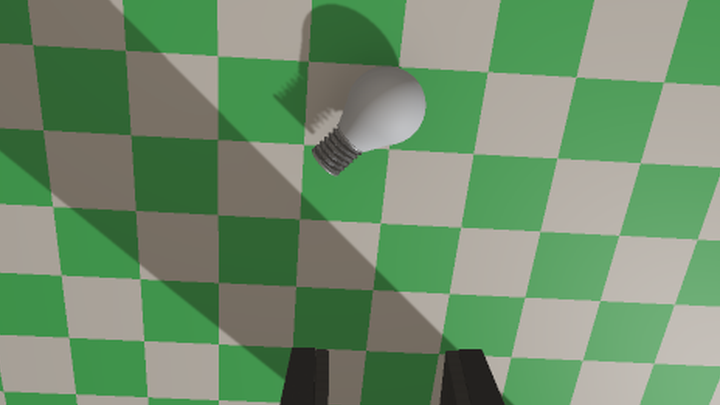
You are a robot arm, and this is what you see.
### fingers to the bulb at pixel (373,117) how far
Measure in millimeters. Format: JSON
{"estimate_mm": 95}

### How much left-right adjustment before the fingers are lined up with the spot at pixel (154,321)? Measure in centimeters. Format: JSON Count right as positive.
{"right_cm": -7.5}

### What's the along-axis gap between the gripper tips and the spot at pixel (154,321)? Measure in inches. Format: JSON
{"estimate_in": 4.4}

